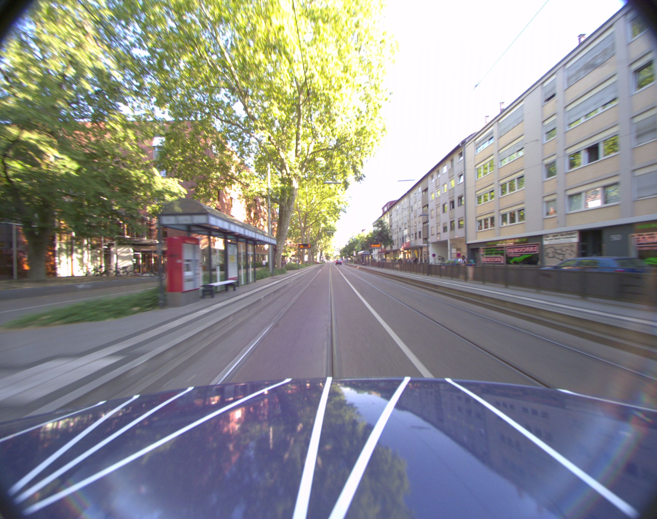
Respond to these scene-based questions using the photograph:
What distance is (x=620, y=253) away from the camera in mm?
12947

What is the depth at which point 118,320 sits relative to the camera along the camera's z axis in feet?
18.8

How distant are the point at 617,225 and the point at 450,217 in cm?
1851

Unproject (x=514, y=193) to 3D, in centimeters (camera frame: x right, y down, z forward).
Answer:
(1609, -593, 2012)

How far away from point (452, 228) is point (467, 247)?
466 centimetres

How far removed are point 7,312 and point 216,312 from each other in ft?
25.0

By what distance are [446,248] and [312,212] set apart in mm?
25158

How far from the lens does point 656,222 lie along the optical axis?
11491 mm

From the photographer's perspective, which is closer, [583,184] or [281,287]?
[281,287]

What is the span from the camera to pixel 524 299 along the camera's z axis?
725cm

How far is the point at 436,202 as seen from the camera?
3495 centimetres

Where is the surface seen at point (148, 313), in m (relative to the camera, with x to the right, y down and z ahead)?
(-5.09, 1.45, 6.48)

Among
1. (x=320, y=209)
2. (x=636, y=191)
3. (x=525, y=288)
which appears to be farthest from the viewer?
(x=320, y=209)

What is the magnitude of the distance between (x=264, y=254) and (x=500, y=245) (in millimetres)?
48302

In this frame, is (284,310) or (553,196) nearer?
(284,310)

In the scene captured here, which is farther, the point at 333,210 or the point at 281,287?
the point at 333,210

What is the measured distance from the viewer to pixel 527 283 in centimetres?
847

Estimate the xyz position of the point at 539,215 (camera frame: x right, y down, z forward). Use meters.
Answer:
(16.09, -3.54, 17.70)

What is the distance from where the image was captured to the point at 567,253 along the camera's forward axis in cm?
1595

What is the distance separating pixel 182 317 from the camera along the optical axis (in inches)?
224

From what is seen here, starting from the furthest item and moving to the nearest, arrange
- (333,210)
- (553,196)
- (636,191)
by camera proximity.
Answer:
(333,210)
(553,196)
(636,191)

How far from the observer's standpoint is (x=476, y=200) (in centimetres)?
2532

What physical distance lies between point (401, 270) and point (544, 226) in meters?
11.3
